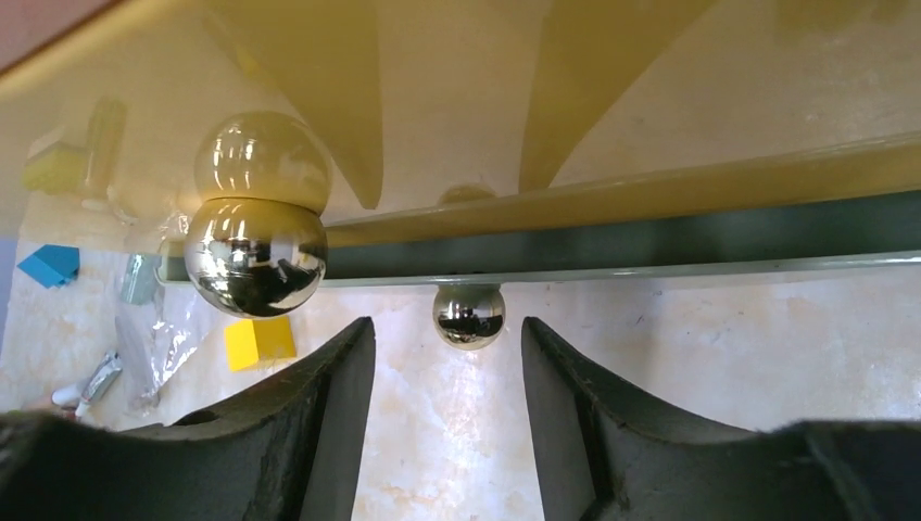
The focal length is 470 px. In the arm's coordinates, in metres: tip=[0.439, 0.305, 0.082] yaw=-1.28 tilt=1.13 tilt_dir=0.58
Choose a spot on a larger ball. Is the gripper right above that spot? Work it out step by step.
Larger ball: at (254, 252)
Spot straight below the gripper: (448, 328)
Gap right in the picture ≈ 0.013 m (as if seen from straight overhead; perspective puts the point's pixel left of the landing spot)
Gap up in the picture ≈ 0.009 m
Picture right, in the arm's axes = (cos(yaw), sin(yaw)) = (cos(-1.28), sin(-1.28)) = (0.287, -0.958)
Picture up, in the arm's axes = (-sin(yaw), cos(yaw)) = (0.958, 0.287)
Move = gap right × picture right + gap up × picture up = 0.013 × (0.287, -0.958) + 0.009 × (0.958, 0.287) = (0.012, -0.010) m
Target = tip + move = (0.439, 0.305) + (0.012, -0.010) = (0.451, 0.295) m
Length of the move = √(0.012² + (-0.010)²) = 0.016 m
Lined up (within 0.02 m)? 0.016 < 0.02, so yes
